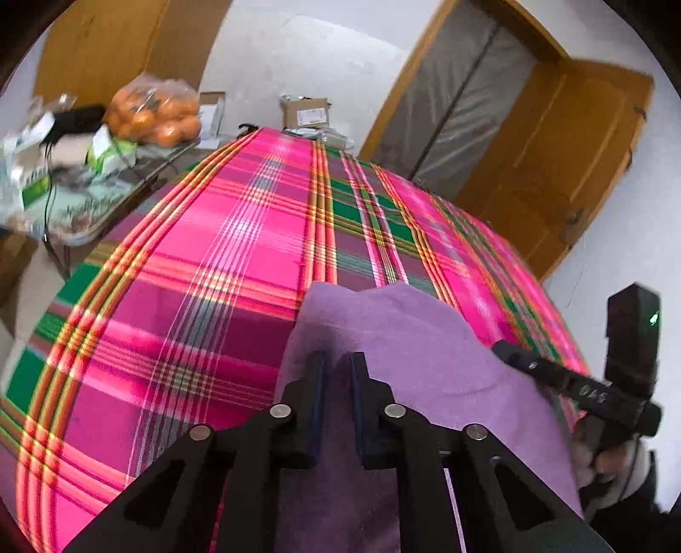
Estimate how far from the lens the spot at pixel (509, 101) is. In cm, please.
About 118 cm
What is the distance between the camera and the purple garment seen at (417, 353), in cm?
About 15 cm
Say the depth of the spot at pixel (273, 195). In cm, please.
About 27 cm
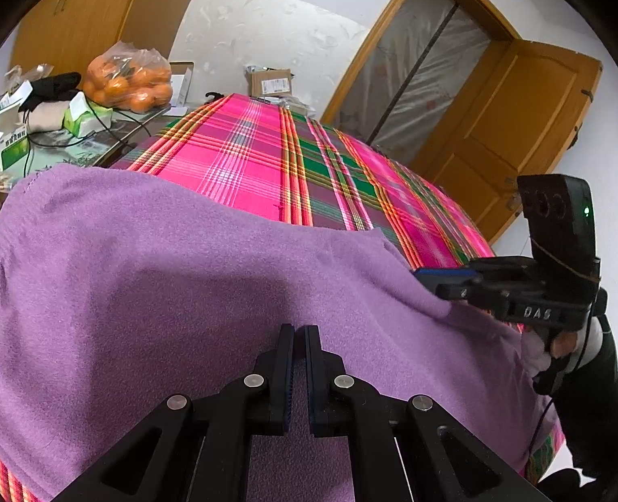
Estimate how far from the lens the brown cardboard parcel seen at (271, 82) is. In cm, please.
About 104 cm
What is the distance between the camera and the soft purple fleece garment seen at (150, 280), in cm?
About 11 cm
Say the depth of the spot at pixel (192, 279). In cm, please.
About 12 cm
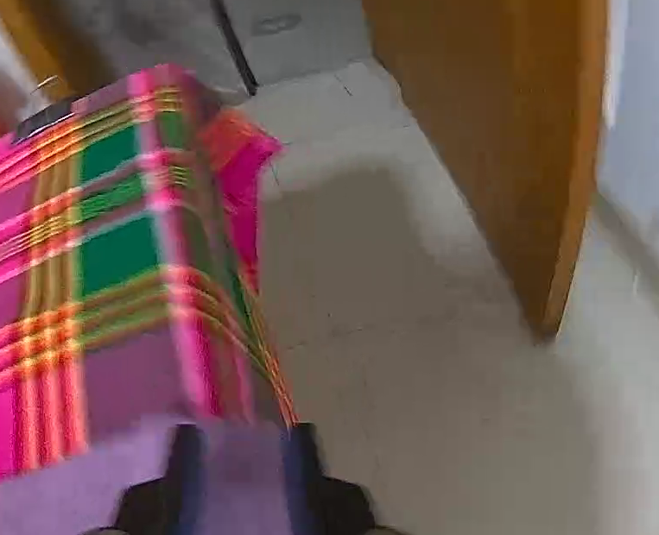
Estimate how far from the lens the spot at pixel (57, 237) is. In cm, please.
About 20 cm
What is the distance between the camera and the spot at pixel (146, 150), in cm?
About 23 cm
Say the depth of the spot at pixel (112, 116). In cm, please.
About 25 cm
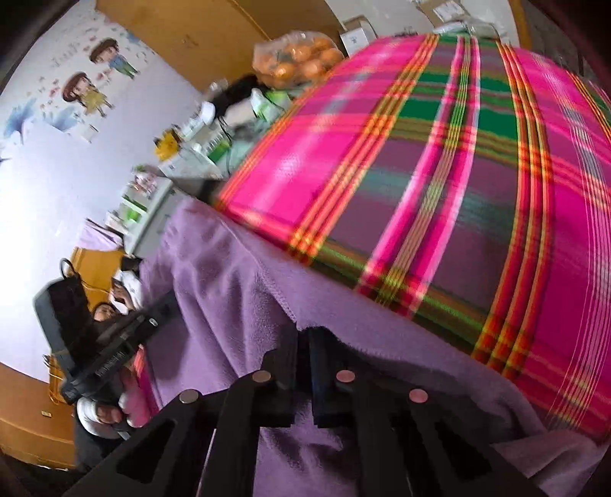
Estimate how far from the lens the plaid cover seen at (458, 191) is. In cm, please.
About 12 cm
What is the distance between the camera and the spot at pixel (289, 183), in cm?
About 21 cm
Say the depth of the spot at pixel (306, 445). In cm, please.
About 10 cm
